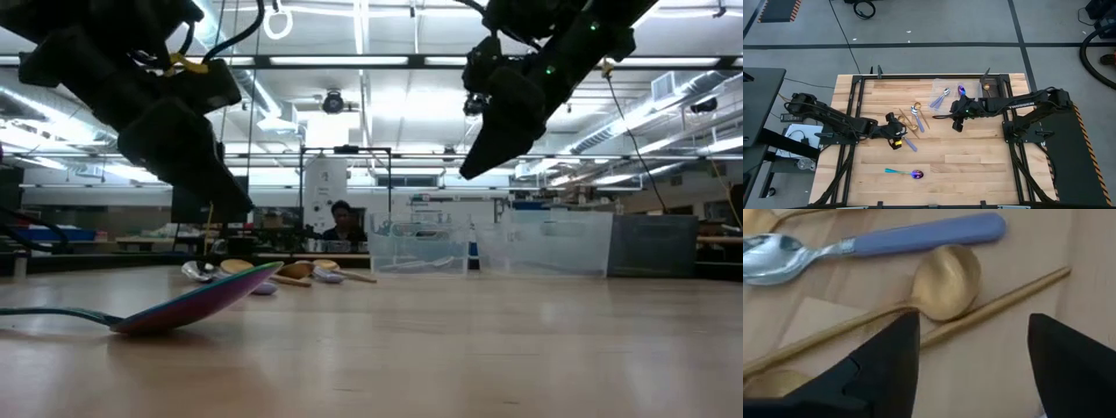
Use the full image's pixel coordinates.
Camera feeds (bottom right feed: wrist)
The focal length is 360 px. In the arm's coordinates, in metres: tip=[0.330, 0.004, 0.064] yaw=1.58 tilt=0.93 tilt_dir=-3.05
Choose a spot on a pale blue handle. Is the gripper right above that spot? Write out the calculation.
Pale blue handle: at (856, 247)
Spot straight below the gripper: (985, 394)
Offset right in the picture ≈ -0.068 m
Offset up in the picture ≈ 0.081 m
Picture right, in the arm's axes = (cos(yaw), sin(yaw)) = (cos(1.58), sin(1.58)) = (-0.009, 1.000)
Picture up, in the arm's axes = (-sin(yaw), cos(yaw)) = (-1.000, -0.009)
Move = offset right × picture right + offset up × picture up = -0.068 × (-0.009, 1.000) + 0.081 × (-1.000, -0.009) = (-0.080, -0.069) m
Goal = tip + move = (0.330, 0.004) + (-0.080, -0.069) = (0.250, -0.065) m
Distance to move = √((-0.080)² + (-0.069)²) = 0.106 m
Lined up (within 0.02 m)? 0.106 ≥ 0.02, so no
